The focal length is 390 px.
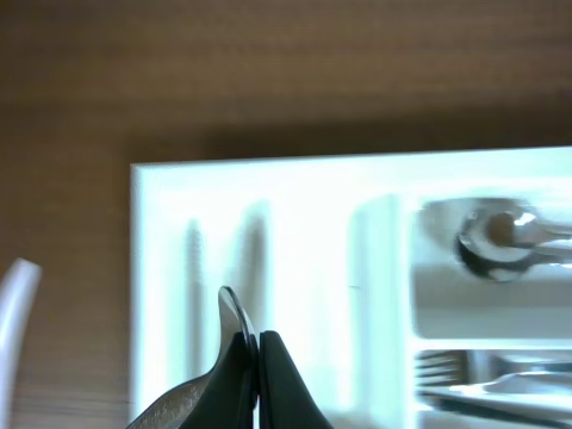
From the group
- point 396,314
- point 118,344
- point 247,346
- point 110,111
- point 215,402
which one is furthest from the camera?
point 110,111

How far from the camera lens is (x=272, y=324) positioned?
0.297m

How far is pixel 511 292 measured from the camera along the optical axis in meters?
0.287

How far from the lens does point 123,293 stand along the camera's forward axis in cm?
30.8

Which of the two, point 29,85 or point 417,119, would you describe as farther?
point 29,85

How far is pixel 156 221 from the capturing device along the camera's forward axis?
10.33 inches

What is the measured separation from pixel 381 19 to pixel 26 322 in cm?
38.7

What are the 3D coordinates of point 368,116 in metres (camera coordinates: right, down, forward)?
(0.065, -0.078, 0.311)

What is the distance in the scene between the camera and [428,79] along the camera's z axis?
31.1cm

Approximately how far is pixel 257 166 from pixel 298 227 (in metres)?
0.065

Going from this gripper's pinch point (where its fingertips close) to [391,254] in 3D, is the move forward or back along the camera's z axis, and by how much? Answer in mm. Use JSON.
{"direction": "forward", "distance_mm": 176}

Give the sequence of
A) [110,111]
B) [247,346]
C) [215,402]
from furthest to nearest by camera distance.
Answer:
[110,111], [247,346], [215,402]

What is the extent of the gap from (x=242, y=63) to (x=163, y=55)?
0.070 meters

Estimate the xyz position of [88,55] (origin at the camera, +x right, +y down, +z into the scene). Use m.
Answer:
(-0.177, -0.142, 0.333)

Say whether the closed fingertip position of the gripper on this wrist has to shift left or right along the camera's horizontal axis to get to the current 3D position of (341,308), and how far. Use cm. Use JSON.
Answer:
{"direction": "right", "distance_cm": 4.9}

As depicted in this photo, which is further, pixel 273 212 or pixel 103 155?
pixel 103 155

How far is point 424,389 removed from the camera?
11.17 inches

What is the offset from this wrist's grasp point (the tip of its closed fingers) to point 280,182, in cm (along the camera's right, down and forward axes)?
(0.4, -5.5, 16.5)

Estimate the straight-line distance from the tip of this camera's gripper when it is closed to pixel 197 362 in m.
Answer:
0.228

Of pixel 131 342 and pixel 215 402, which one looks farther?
pixel 131 342

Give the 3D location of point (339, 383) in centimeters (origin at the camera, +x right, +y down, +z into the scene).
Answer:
(3.9, 12.6, 29.0)

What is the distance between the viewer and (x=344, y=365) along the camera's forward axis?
0.955 feet

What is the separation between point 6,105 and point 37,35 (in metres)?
0.071

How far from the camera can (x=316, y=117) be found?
0.314 meters

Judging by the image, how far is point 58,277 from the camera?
313 millimetres

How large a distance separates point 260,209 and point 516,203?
18.5 cm

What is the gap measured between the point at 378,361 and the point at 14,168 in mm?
345
